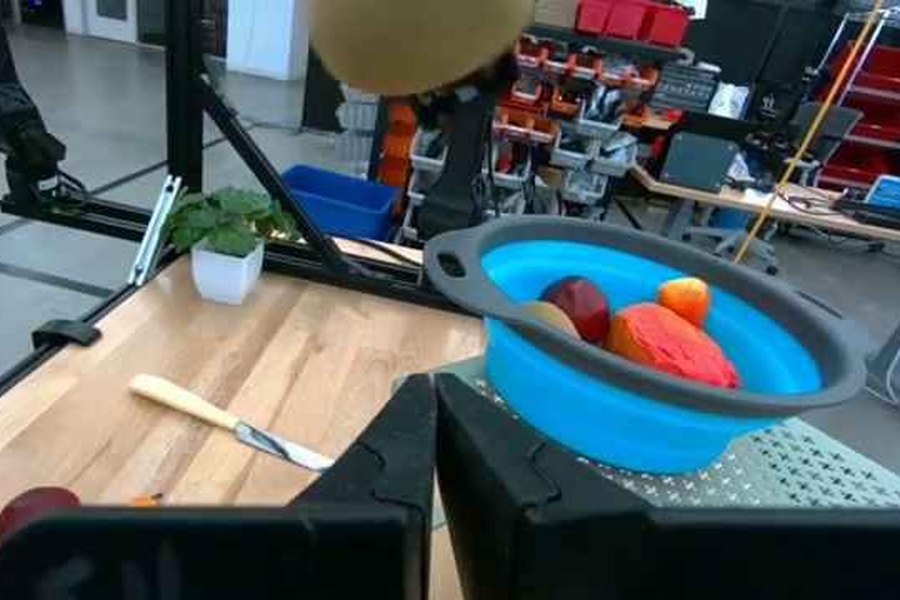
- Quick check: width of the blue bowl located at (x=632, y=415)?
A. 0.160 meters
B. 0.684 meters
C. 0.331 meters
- A
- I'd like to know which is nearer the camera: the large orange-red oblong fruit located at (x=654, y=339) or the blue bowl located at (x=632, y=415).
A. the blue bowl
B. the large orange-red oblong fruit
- A
